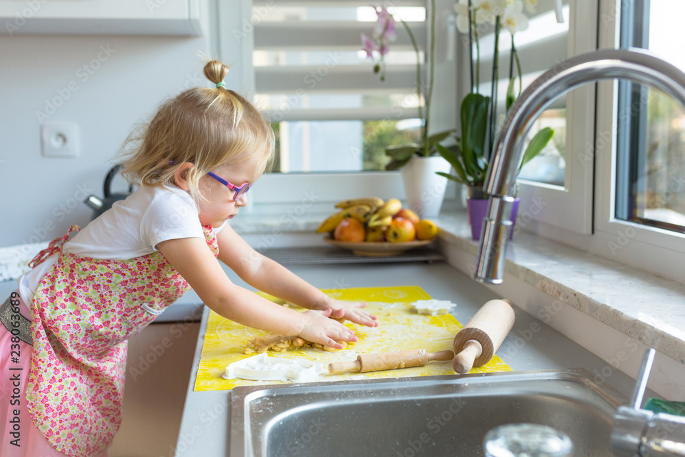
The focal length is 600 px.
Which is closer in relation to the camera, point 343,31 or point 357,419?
point 357,419

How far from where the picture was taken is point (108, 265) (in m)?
0.98

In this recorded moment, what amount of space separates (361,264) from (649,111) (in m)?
0.75

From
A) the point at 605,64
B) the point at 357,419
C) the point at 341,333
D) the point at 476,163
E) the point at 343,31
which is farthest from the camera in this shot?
the point at 343,31

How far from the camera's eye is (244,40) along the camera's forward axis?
179 centimetres

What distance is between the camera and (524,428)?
0.45 m

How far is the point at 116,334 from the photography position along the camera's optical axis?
39.2 inches

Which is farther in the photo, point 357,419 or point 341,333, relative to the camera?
point 341,333

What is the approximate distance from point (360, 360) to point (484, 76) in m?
1.24

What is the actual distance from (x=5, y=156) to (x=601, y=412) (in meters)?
1.63

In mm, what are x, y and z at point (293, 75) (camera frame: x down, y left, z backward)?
(-468, 150, -1835)

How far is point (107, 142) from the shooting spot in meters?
1.70

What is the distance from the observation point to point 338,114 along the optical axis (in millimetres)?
1870

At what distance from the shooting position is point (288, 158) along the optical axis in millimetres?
1913

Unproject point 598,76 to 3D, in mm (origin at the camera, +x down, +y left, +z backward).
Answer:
(-129, -218, -509)

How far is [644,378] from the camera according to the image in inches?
21.3

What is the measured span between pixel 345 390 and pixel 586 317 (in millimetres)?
388

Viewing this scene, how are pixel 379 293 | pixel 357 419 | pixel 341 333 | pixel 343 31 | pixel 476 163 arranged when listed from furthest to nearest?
pixel 343 31 > pixel 476 163 > pixel 379 293 > pixel 341 333 > pixel 357 419

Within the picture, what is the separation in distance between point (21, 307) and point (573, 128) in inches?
41.9

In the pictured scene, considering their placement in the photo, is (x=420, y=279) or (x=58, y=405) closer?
(x=58, y=405)

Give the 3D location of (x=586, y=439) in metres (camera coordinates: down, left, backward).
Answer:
(0.24, -0.27, -0.67)

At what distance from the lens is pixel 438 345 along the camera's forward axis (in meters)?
0.88

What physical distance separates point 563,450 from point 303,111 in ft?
5.11
